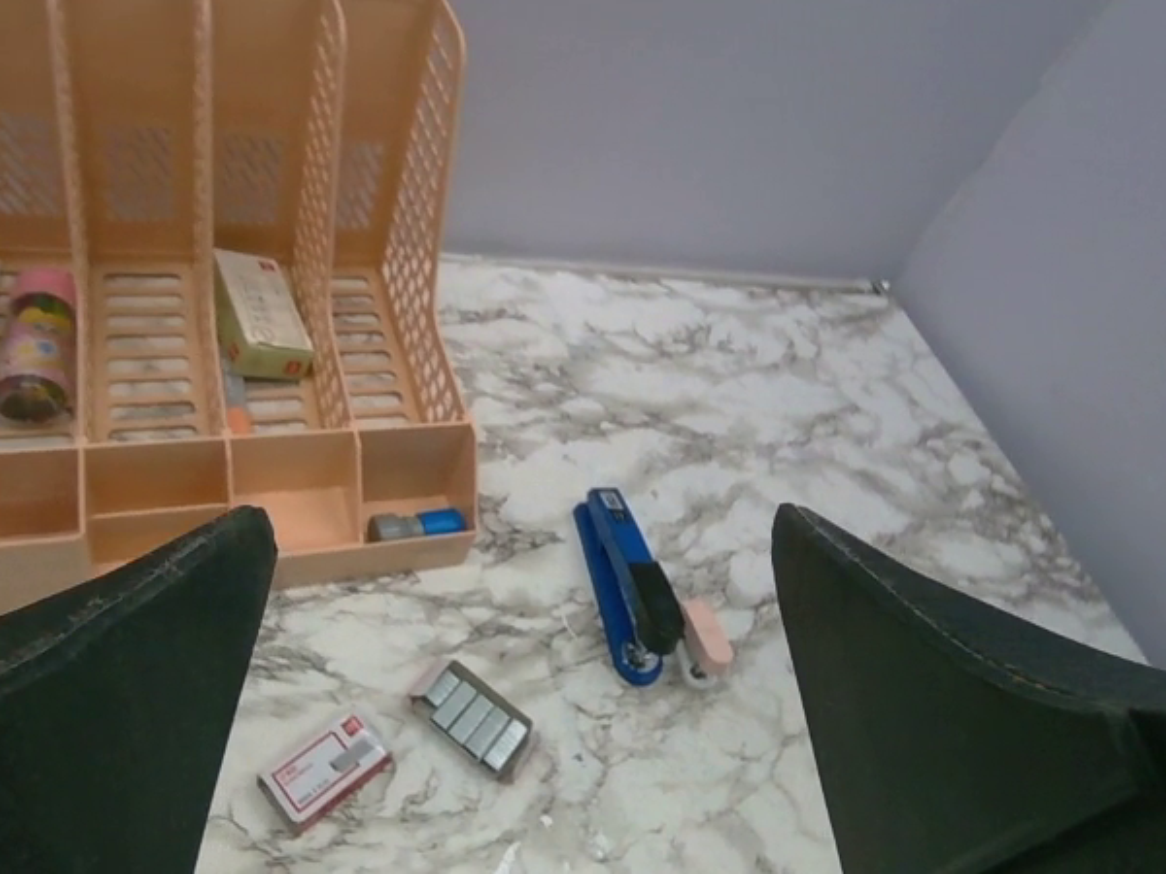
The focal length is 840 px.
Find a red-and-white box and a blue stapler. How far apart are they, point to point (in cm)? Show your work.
Red-and-white box: pixel (333, 766), depth ~ 48.5 cm
Blue stapler: pixel (642, 616), depth ~ 57.4 cm
Difference across the image ~ 19.8 cm
Depth difference = 57.4 - 48.5 = 8.9 cm
Straight-line distance = sqrt(difference across the image**2 + depth difference**2) = sqrt(19.8**2 + 8.9**2) = 21.7 cm
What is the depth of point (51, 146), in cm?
60.0
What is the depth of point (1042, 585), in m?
0.805
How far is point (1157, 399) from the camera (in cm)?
80.3
